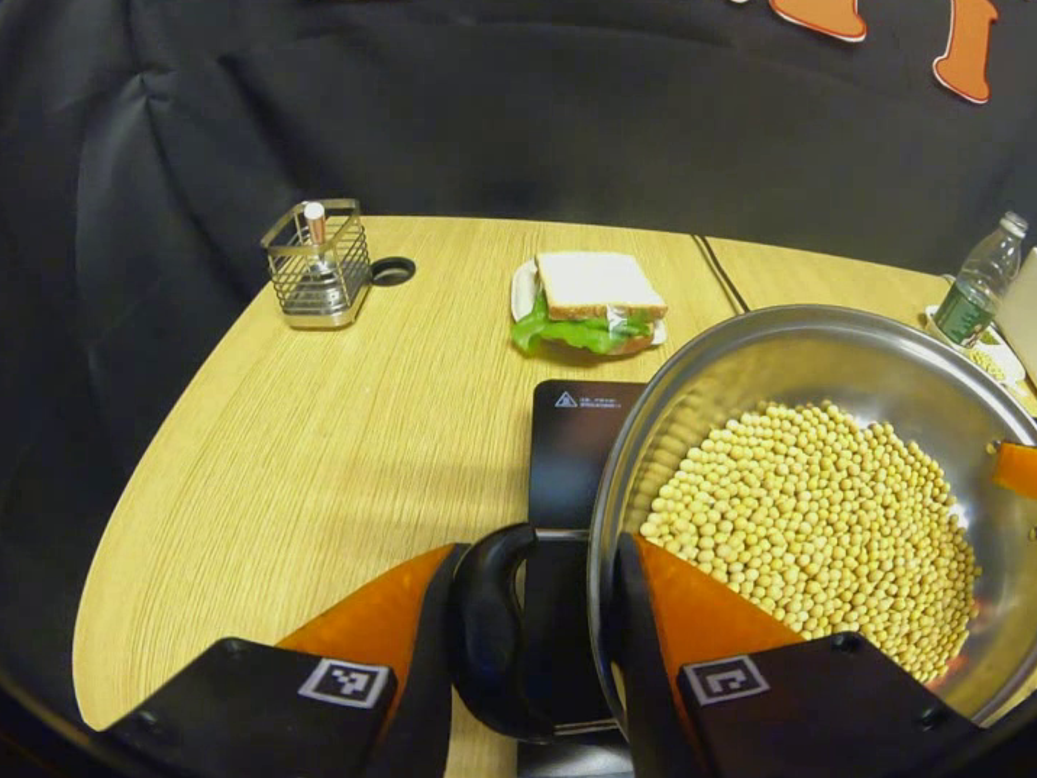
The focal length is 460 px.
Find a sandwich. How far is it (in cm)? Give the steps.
Location: (603, 307)
Edge pixels: (535, 302), (667, 304)
Span in pixels = √((667 − 535)² + (304 − 302)²) = 132 px
Real span ≈ 11.7 cm
Distance = focal length × real span ÷ span in pixels = 460 × 11.7 ÷ 132 = 40.8 cm
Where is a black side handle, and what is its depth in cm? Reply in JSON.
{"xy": [487, 612], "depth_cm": 10.2}
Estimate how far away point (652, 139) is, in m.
0.515
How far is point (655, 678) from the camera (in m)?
0.064
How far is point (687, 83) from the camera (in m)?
0.453
